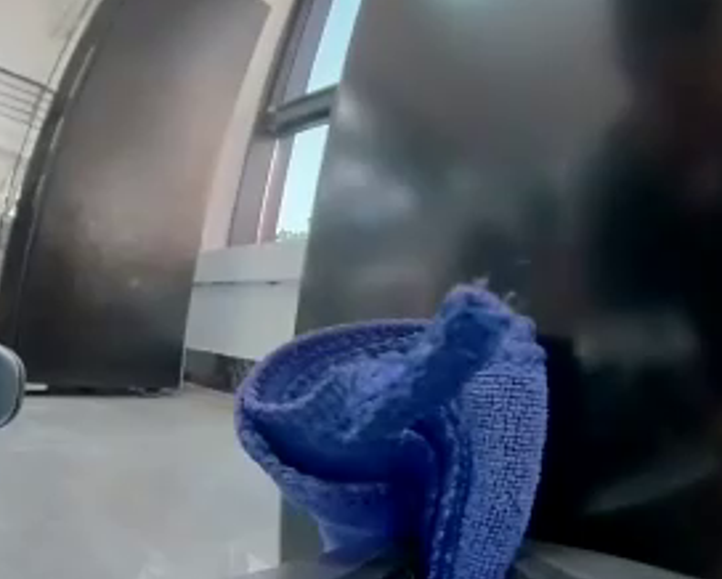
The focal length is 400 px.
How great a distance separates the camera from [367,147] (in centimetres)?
16.1

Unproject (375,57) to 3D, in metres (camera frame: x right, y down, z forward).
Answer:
(0.003, -0.104, 0.170)

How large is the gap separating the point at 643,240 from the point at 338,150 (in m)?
0.127

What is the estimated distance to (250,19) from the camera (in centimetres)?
102.0

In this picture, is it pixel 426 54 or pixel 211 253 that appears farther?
pixel 211 253

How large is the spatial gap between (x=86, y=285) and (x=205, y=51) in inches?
24.03

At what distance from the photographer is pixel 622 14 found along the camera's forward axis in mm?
101

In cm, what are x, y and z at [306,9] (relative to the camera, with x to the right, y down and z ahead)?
(-30.4, -131.9, 176.7)

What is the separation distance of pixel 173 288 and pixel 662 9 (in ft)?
3.278

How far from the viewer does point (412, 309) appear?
0.438 feet

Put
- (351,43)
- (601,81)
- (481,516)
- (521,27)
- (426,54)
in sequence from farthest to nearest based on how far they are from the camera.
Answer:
(351,43) > (426,54) > (521,27) > (601,81) > (481,516)

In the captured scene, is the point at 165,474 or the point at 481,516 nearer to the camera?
the point at 481,516

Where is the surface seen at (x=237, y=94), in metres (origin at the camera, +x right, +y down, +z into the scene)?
(-0.333, -0.507, 1.028)

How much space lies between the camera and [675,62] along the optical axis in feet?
0.292

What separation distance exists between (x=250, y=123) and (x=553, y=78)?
5.811ft

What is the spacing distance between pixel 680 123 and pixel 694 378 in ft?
0.235

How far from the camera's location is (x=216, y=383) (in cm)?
115.4

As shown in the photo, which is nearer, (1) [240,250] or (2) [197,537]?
(2) [197,537]

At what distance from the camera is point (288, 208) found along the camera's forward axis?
5.402 feet

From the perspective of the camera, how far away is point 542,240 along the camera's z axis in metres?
0.108

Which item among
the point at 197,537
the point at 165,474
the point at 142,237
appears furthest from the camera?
the point at 142,237

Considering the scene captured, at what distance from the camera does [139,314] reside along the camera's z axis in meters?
0.877

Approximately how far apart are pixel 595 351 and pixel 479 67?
0.108 meters
